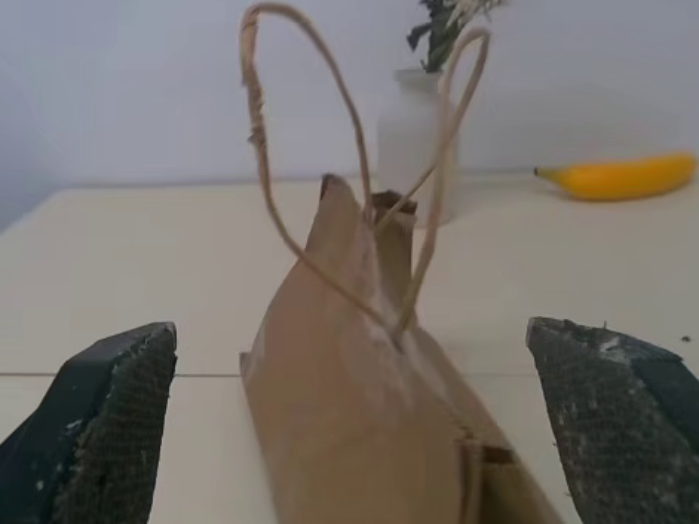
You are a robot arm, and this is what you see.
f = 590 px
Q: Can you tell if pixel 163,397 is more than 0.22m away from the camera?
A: no
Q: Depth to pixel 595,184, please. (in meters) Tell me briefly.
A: The range from the camera to pixel 595,184 is 0.613m.
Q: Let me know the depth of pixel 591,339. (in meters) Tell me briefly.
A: The distance between the lens and pixel 591,339 is 0.088m.
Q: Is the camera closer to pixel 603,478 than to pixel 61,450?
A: no
